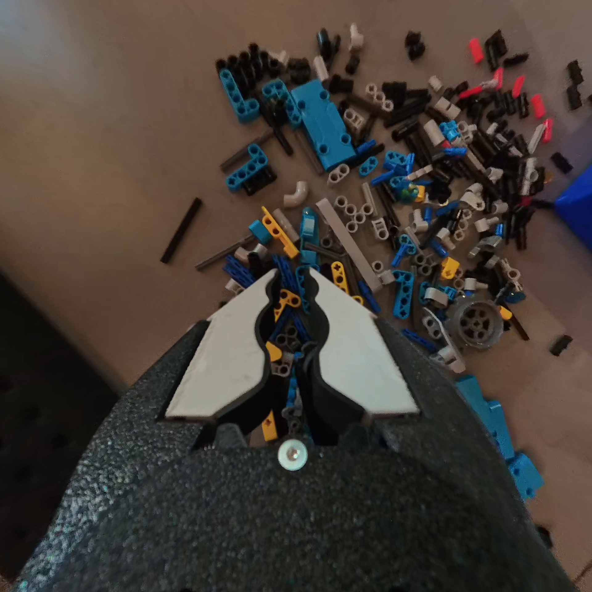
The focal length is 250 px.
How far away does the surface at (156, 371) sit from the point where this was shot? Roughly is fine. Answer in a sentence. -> I'd say 7 cm.
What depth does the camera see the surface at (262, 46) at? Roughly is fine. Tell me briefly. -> Estimated at 17 cm.
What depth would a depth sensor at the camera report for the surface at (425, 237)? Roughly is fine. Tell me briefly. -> Close to 17 cm.
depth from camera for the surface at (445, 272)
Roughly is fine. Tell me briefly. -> Estimated at 17 cm.
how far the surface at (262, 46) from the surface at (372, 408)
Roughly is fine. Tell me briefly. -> Close to 23 cm.
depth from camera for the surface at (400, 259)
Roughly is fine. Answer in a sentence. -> The camera is 17 cm from the surface at (400, 259).
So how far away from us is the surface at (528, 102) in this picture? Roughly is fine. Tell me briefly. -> 18 cm or so.
